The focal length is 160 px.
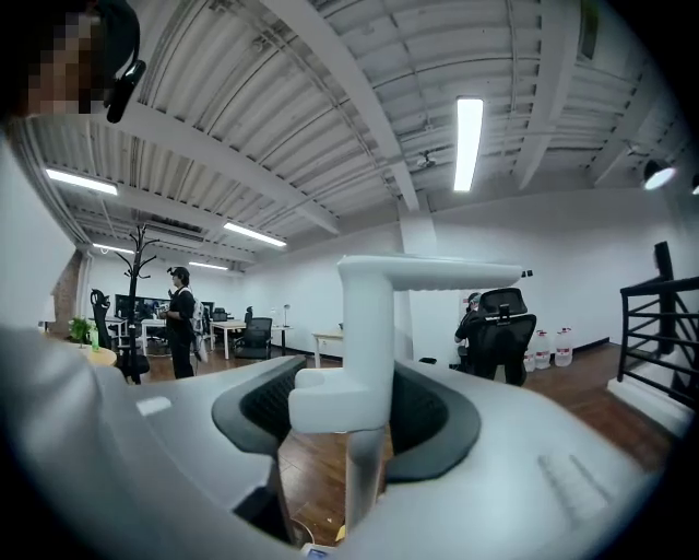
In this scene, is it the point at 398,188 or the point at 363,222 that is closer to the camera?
the point at 398,188

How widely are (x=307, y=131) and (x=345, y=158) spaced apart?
60.3 centimetres

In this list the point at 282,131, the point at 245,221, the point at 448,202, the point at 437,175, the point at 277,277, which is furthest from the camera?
the point at 277,277

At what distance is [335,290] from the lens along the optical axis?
3.39m

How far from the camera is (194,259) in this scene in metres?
4.34

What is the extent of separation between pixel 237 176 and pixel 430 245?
282.7cm

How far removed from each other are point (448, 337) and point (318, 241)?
3.20m

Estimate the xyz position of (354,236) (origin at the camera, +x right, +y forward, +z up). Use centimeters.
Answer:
(18.5, 328.7, 81.2)

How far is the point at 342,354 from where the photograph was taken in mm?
3161

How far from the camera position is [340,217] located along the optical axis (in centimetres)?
341.2

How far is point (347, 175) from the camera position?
2217 millimetres

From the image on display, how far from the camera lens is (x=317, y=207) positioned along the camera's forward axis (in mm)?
2829

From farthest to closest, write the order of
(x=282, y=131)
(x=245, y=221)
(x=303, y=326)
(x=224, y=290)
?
(x=224, y=290) > (x=303, y=326) > (x=245, y=221) > (x=282, y=131)

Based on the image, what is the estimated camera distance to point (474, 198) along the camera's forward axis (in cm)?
217.0

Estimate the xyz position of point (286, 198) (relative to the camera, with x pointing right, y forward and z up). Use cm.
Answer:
(-85.8, 221.6, 114.8)

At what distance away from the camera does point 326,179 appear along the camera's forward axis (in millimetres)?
2289

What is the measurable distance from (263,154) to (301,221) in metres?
1.79

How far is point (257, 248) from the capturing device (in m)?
4.80

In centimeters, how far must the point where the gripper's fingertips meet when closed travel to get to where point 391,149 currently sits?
193.4

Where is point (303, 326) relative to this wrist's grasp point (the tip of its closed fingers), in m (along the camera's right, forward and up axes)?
(-0.989, 3.638, -1.120)

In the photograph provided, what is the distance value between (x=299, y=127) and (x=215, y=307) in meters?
5.64

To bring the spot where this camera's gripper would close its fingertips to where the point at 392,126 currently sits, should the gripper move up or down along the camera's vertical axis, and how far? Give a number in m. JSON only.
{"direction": "up", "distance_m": 1.709}

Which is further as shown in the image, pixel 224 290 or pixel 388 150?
pixel 224 290

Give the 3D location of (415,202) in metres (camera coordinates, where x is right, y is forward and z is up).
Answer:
(1.096, 2.335, 1.152)

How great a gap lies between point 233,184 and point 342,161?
168.0cm

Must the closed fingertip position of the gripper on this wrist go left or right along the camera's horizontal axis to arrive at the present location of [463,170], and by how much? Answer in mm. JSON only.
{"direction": "right", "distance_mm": 1216}

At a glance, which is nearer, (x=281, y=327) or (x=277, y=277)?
(x=281, y=327)
